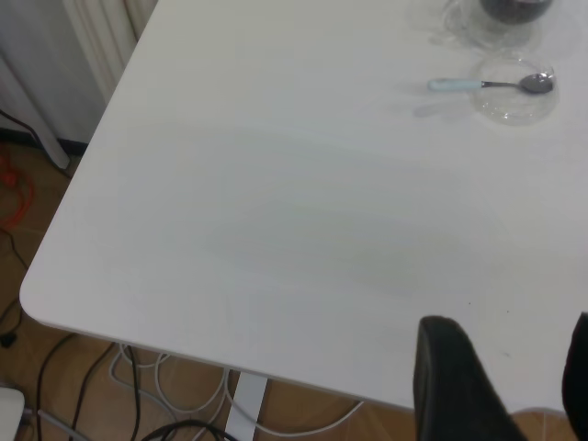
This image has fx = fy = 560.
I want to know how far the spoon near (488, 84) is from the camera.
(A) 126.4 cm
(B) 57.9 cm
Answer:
B
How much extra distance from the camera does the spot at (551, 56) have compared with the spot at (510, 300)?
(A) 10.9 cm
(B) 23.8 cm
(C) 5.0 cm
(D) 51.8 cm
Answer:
A
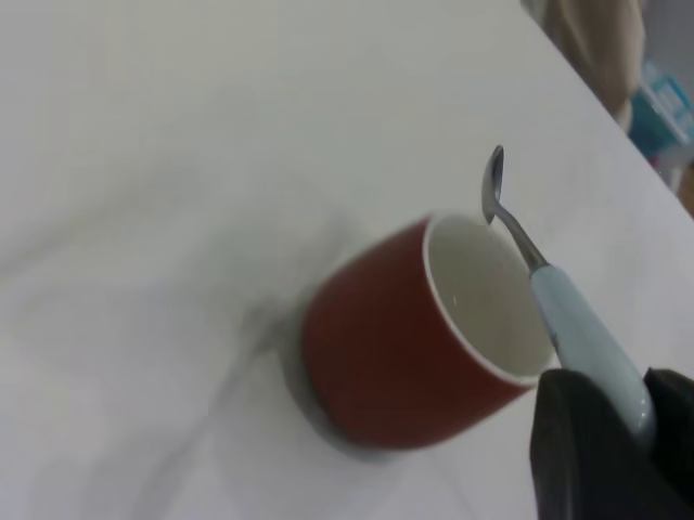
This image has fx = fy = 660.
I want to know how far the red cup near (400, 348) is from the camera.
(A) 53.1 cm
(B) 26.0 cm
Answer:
B
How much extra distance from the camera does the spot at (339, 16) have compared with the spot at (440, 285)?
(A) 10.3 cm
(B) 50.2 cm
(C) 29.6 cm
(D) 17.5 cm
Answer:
D
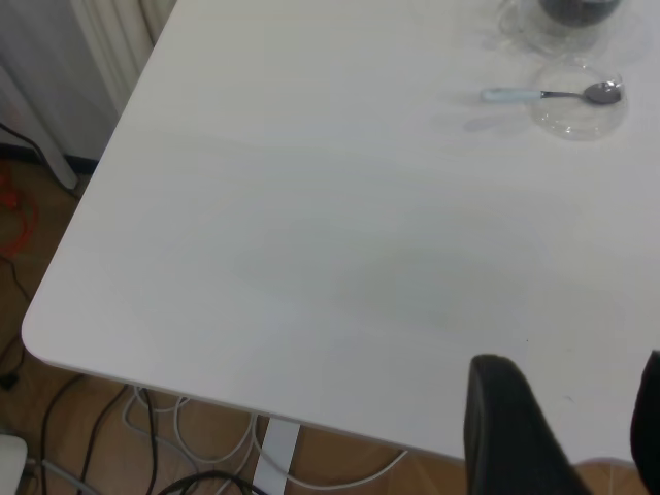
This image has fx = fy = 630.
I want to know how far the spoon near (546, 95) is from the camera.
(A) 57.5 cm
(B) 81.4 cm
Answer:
A
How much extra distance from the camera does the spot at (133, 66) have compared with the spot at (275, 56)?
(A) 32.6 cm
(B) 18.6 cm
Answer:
B
